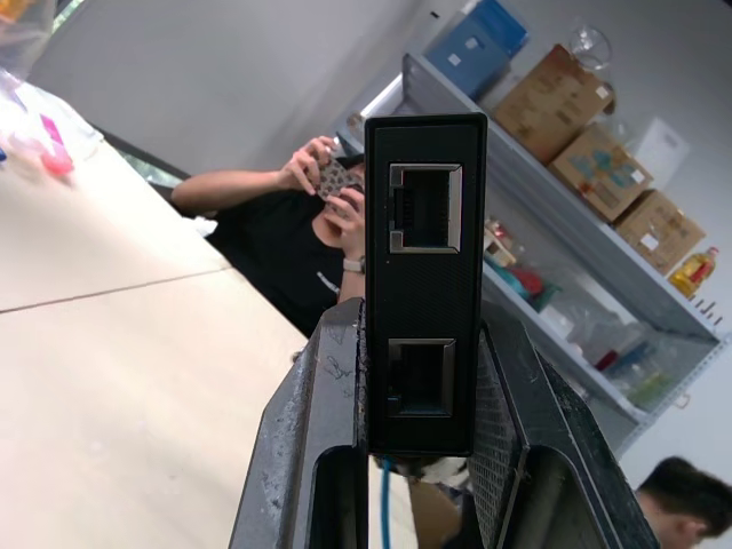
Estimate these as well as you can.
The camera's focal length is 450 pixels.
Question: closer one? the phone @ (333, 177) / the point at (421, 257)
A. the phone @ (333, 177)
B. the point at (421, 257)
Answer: B

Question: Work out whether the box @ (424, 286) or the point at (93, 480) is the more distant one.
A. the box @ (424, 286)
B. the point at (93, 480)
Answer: B

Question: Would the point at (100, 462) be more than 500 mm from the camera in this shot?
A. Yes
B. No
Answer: B

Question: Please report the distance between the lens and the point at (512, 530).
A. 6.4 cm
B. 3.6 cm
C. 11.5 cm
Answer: A

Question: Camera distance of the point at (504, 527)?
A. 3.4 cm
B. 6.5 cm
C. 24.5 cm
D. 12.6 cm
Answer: B

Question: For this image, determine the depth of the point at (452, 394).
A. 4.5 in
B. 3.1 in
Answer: B

